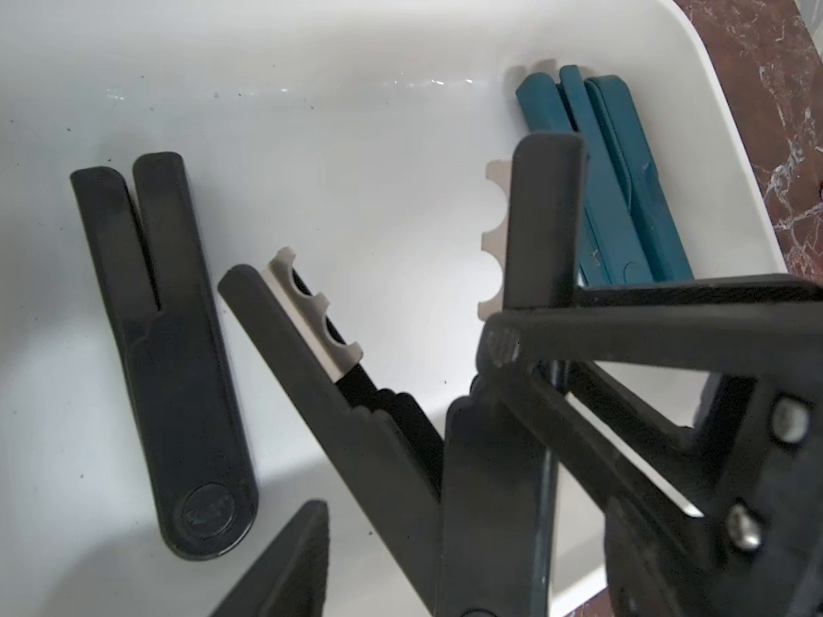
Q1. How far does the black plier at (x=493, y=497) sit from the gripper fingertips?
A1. 15 mm.

